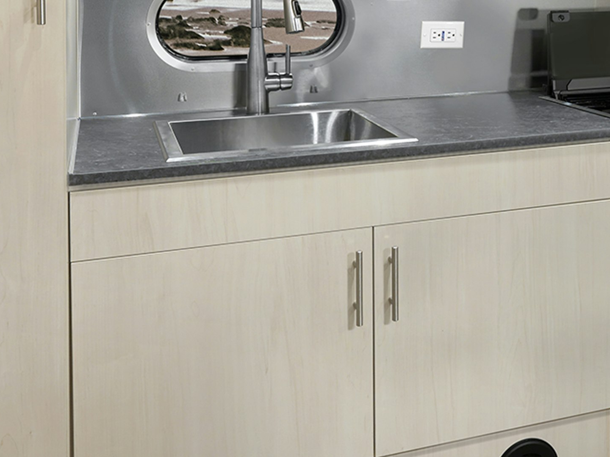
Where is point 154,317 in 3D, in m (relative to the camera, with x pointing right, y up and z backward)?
(-0.30, -0.18, -1.63)

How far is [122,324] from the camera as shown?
1.61 m

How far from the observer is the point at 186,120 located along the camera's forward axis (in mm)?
2077

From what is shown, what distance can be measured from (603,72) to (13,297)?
1795 mm

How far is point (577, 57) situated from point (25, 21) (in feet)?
5.37

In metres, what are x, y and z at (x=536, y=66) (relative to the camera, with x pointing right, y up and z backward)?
(0.72, 0.51, -2.54)

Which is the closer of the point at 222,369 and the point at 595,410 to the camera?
the point at 222,369

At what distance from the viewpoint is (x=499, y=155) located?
6.02 feet

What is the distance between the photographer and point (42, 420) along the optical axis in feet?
5.18

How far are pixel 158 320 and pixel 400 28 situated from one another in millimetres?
1204

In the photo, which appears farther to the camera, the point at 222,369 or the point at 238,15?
the point at 238,15

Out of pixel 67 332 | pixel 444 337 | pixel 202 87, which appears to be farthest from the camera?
pixel 202 87

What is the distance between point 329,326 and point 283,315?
11cm

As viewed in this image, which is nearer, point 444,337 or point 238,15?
point 444,337

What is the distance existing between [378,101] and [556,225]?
0.69m

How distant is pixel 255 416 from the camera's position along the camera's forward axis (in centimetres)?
176

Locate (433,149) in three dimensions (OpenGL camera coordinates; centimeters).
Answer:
(28, 17, -177)

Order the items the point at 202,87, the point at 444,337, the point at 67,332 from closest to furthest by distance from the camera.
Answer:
the point at 67,332
the point at 444,337
the point at 202,87

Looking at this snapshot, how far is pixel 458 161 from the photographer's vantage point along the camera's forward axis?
5.92 feet

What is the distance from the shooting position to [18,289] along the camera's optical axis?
1.51 metres

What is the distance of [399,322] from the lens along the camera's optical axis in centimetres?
183

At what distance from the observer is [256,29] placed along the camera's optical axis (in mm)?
2107

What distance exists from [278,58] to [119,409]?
1106 mm
